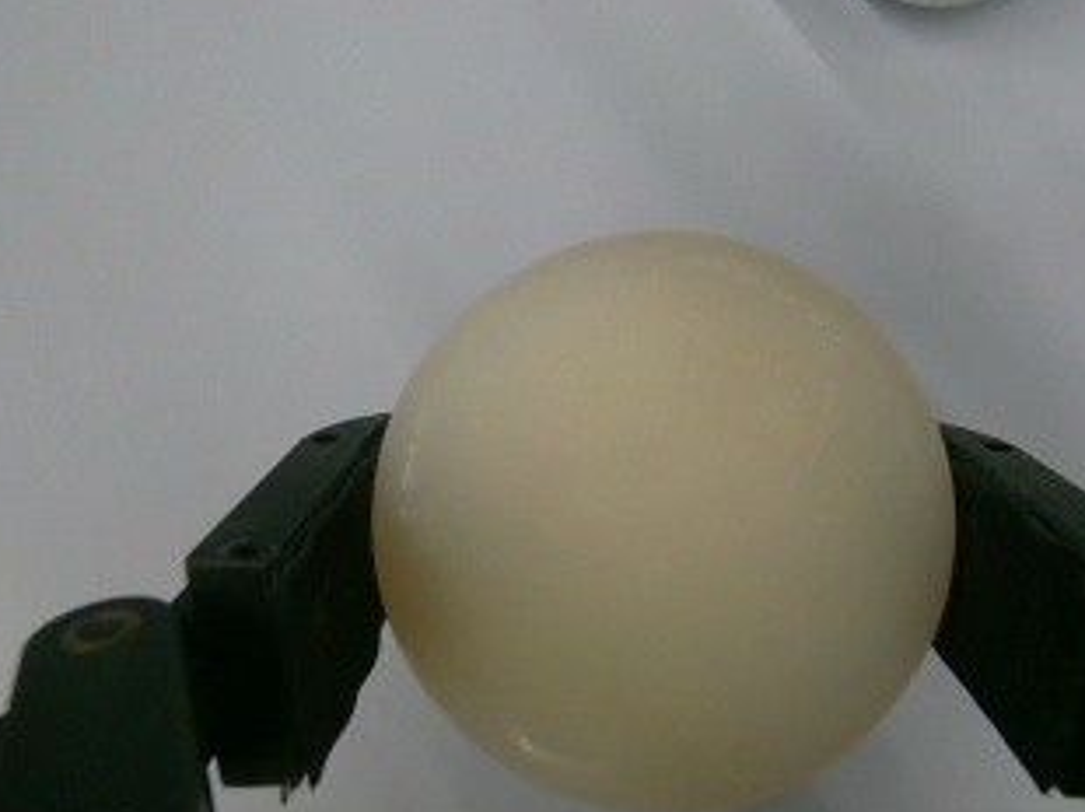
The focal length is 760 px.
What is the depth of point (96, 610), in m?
0.067
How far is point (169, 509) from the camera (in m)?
0.161
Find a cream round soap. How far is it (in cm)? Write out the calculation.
Location: (663, 509)
Opposite edges: (376, 521), (950, 521)
Apparent size = 950 - 376 = 574 px
Physical size ≈ 6.1 cm
Depth = focal length · physical size / apparent size = 760 · 6.1 / 574 = 8.1 cm
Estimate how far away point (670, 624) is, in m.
0.075
